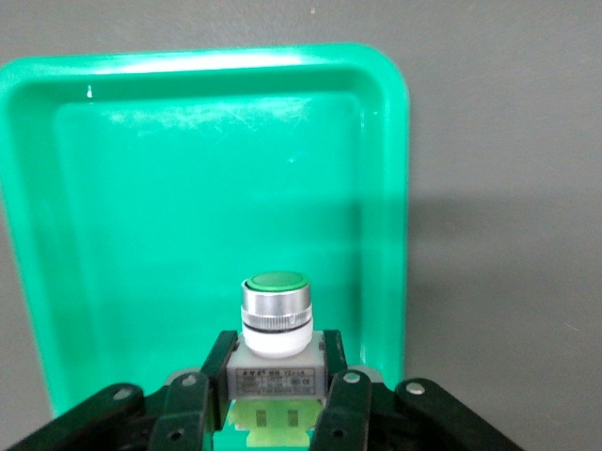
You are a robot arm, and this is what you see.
1. Give me the range from the camera to the green cap @ (277,281). Use metres. Leave out the unit.
0.144
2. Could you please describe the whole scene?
A black two-fingered gripper is holding a push-button switch with a green top, a silver and white collar, a grey labelled body and a translucent yellow-green base. Beneath it is a shiny green tray with rounded corners, otherwise empty. The tray rests on a plain grey surface.
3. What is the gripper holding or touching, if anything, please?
A push-button switch
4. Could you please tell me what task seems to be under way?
The robot or hand-held gripper seems to be picking up a push-button switch from the tray or placing it there.
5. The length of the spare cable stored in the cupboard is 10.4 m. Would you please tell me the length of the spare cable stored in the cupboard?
10.4 m
